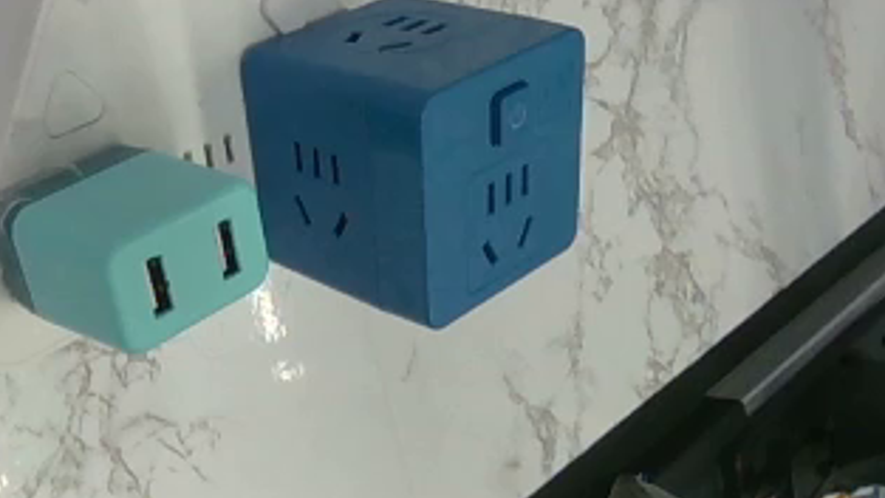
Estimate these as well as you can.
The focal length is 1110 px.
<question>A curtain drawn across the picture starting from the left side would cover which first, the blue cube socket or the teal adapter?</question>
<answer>The teal adapter.</answer>
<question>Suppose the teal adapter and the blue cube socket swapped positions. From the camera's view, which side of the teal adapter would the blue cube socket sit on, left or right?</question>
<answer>Left.</answer>
